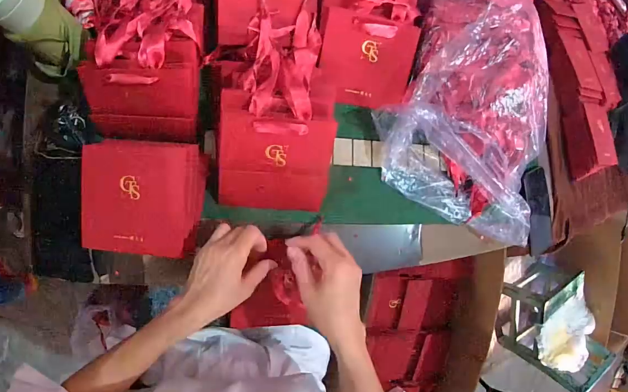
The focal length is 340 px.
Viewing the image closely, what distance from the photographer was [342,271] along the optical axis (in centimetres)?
36.4

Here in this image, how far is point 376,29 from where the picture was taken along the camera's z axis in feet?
1.429

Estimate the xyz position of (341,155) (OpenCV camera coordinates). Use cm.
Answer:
(4.1, -5.8, 49.6)

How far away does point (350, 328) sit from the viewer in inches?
14.12

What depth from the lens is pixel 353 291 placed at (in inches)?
14.68

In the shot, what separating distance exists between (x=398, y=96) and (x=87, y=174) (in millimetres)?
460

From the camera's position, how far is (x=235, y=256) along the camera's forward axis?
371mm

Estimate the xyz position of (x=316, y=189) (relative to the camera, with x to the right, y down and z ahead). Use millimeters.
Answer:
(4, -9, 452)

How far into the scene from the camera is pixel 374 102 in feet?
1.677

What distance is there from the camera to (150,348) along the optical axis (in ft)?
1.079

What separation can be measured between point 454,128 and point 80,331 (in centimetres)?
80.1

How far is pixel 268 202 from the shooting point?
454 millimetres

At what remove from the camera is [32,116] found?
0.412m

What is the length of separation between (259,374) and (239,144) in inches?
13.09

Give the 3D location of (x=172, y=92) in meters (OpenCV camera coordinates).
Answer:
(-0.165, -0.124, 0.370)
